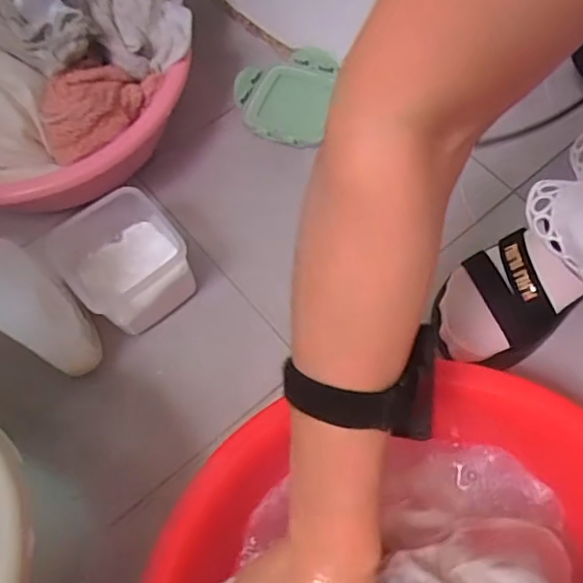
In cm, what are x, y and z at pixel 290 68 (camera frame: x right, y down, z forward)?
(0.0, -26.9, 71.4)

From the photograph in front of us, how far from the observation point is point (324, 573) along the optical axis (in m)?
0.320

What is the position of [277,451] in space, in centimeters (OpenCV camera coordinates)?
(-1.0, 12.3, 45.0)

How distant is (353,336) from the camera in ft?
0.911

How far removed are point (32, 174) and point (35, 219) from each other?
0.088 meters

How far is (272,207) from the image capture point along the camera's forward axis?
0.641 metres

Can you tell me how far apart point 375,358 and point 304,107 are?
0.474 m

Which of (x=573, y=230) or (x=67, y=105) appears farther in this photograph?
(x=67, y=105)

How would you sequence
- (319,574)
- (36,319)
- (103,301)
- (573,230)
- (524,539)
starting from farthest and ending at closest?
1. (103,301)
2. (36,319)
3. (524,539)
4. (319,574)
5. (573,230)

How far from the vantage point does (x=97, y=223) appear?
1.880 feet

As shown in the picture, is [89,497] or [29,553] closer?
[29,553]

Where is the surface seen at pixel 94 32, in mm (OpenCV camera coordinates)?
(-183, -243, 567)

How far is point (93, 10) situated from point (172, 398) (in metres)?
0.375

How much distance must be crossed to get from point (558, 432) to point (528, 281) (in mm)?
136

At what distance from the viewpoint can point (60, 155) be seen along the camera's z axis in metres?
0.563

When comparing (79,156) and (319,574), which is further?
(79,156)

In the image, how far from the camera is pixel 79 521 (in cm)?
50.4

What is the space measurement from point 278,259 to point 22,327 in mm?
247

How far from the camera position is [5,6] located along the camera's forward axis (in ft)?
1.712

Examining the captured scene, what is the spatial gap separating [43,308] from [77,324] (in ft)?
0.138

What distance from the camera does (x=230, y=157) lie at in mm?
666

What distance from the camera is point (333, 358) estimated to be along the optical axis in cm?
28.3

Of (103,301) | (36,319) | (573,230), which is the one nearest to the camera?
(573,230)
